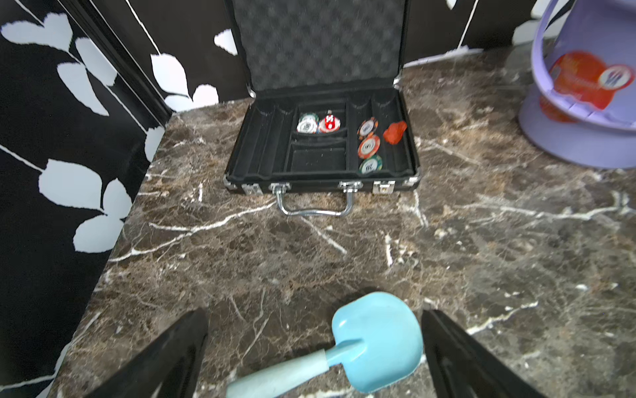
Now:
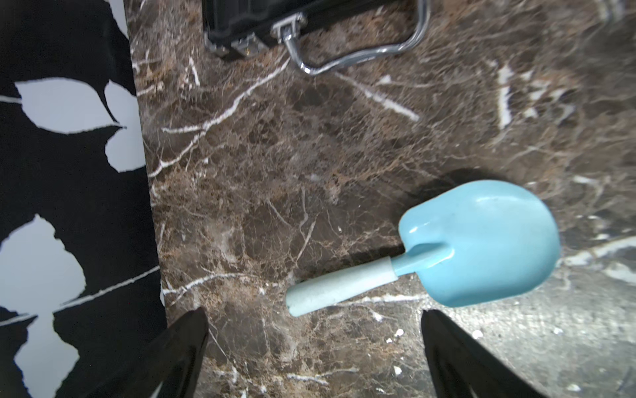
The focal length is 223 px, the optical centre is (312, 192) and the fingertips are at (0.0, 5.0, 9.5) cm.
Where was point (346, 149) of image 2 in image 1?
[301, 264]
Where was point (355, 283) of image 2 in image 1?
[296, 371]
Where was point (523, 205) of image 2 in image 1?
[403, 312]
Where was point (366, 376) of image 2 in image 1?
out of view
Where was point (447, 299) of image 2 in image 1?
[364, 387]
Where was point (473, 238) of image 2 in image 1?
[379, 336]
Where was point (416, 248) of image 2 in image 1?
[343, 343]
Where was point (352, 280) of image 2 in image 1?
[294, 368]
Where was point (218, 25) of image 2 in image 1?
[234, 173]
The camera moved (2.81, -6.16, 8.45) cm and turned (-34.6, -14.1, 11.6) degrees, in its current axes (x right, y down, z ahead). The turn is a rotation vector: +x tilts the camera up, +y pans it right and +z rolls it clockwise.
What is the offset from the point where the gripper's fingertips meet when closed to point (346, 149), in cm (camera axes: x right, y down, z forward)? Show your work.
Match in image 1: (301, 264)
Lens distortion: small, but non-square pixels can throw off triangulation
Depth ≈ 20.0 cm
Right of the camera ≈ 3.0 cm
Down from the camera ≈ -3.7 cm
Offset = (right, down, depth) - fingertips = (3.0, -3.7, 20.0) - (0.0, 5.0, 9.5) = (3.0, -8.7, 10.5) cm
Between the fingers? no
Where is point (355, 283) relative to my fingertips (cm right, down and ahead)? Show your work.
Match in image 1: (296, 371)
Lens distortion: small
Corrected for the turn = (296, 371) rotated by (34.6, 14.1, -11.6) degrees = (367, 205)
Shift in y = 205 - 283 = -78 px
Pixels from centre = 205 - 192 = 13 px
Depth = (focal length × move down - pixels from centre × move ahead) / shift = (223 × (-6.16) - 13 × 8.45) / (-78) = (-1373.68 - 109.85) / (-78) = -1483.53 / (-78) = 19.0 cm
Right of the camera ≈ 3.7 cm
Down from the camera ≈ 7.2 cm
Offset = (right, down, depth) - fingertips = (3.7, 7.2, 19.0) - (0.0, 5.0, 9.5) = (3.7, 2.2, 9.5) cm
Between the fingers? no
